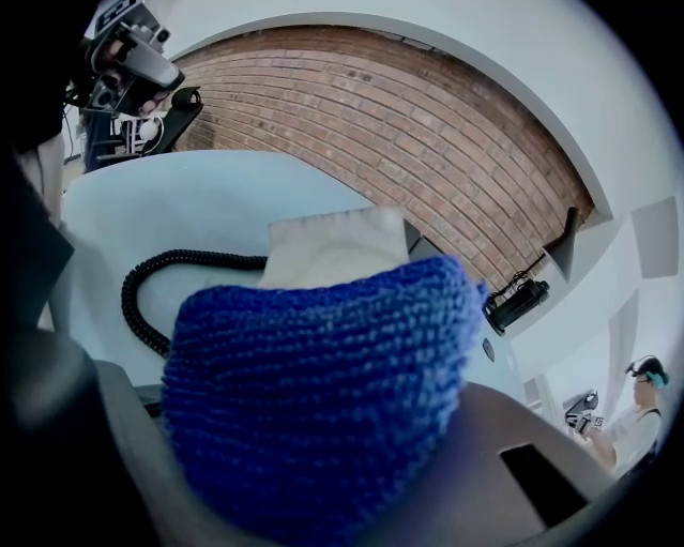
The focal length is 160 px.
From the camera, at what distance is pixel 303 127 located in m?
0.569

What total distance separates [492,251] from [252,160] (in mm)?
943

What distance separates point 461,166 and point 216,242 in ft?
2.379

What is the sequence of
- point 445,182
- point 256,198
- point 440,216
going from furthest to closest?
point 440,216 > point 445,182 > point 256,198

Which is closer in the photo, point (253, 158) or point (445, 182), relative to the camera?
point (253, 158)

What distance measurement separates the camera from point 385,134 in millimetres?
480

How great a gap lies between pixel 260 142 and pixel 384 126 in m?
0.649

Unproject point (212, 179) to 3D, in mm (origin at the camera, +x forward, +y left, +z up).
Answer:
(248, 264, 191)

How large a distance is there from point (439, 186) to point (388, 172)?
0.661 feet

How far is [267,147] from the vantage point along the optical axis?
2.209 ft

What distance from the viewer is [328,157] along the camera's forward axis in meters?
0.606

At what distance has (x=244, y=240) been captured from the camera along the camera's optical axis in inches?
7.56

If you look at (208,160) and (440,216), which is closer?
(208,160)

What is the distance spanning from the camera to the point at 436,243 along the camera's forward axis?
1.975 feet

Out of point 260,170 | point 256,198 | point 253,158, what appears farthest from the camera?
point 253,158

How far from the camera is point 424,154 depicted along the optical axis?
467 mm

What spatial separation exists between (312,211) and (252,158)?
0.330 meters

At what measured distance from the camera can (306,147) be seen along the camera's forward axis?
611 mm

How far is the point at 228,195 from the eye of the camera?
0.782 feet

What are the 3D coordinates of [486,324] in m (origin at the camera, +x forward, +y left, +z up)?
(0.381, -0.438, -0.157)

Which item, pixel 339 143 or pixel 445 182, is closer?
pixel 445 182

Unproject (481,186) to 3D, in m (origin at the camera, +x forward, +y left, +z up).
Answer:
(0.434, -0.505, 0.314)

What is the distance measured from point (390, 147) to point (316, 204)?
0.413 m
